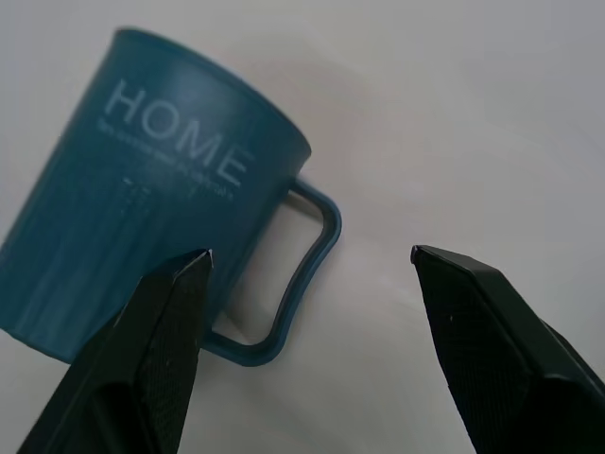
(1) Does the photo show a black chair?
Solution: Nope
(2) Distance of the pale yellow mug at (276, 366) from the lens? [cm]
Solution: Not in the image
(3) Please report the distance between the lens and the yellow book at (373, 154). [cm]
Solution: No yellow book visible
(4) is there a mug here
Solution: Yep
